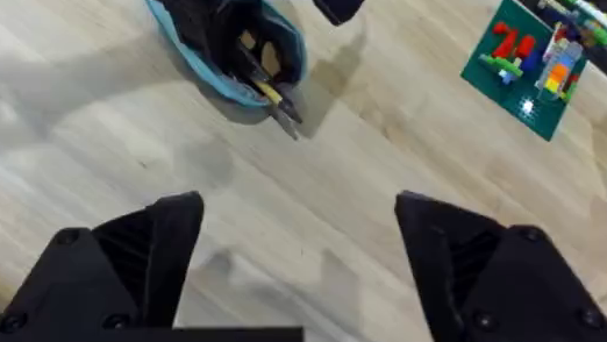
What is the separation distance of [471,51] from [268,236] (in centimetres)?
38.6

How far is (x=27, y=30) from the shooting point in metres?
0.47

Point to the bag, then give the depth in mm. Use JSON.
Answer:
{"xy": [211, 73], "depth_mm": 449}

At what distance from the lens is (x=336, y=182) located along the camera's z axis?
0.52m

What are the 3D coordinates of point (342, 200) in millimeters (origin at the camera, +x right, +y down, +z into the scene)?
(47, 36, 517)

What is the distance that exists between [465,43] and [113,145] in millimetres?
483

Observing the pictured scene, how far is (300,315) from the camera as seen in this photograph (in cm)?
48.1

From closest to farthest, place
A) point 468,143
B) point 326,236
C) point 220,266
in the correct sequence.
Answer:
1. point 220,266
2. point 326,236
3. point 468,143

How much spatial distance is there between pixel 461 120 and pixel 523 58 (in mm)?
130

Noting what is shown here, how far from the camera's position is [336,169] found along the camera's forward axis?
1.716ft

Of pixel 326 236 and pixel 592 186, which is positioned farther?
pixel 592 186

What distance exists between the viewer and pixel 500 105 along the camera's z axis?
23.44 inches

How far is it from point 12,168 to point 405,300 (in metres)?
0.46

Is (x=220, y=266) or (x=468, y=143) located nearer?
(x=220, y=266)

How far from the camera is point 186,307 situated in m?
0.45

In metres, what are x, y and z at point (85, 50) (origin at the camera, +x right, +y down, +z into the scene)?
(-0.248, -0.137, 0.479)

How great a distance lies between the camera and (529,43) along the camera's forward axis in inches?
23.51

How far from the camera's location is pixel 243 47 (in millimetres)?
483
